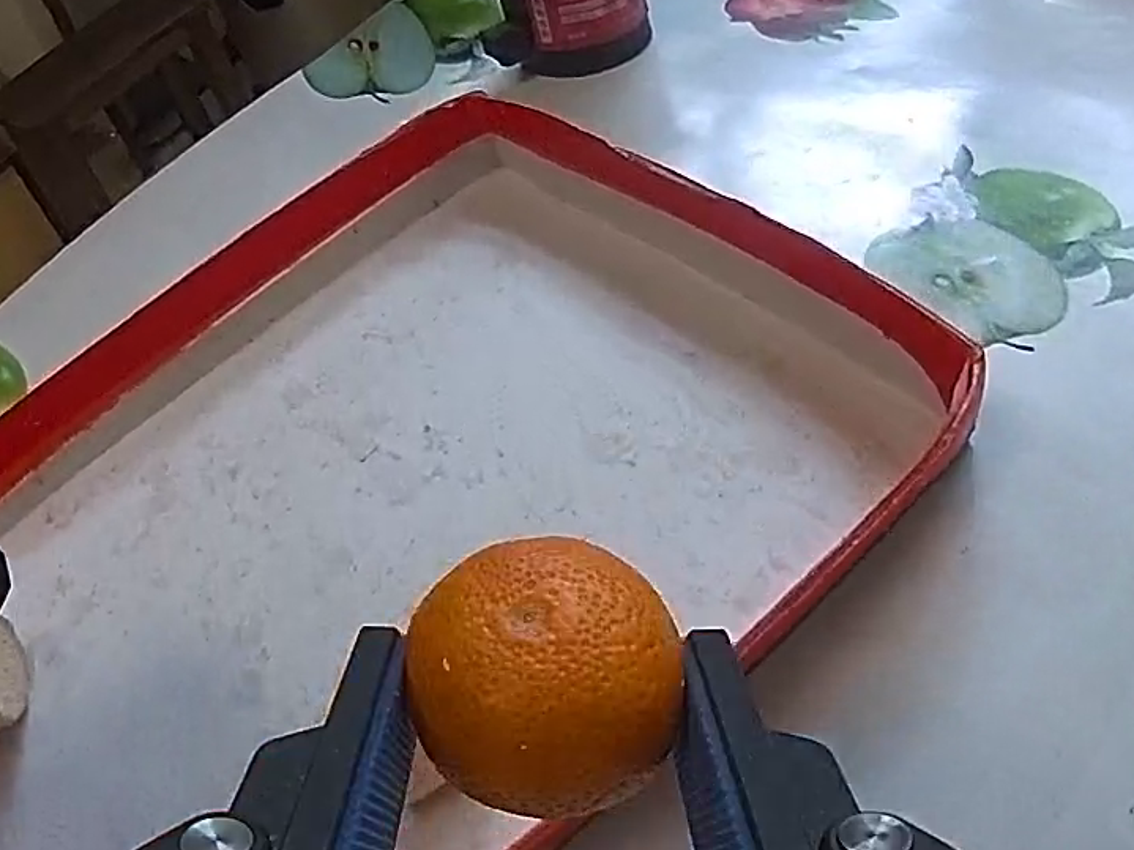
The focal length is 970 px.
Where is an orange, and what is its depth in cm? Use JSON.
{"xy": [541, 655], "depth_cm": 10.6}
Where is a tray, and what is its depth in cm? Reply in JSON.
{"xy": [507, 327], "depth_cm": 28.3}
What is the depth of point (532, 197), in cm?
32.0
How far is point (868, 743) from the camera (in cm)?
18.2
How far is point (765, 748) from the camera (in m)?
0.089
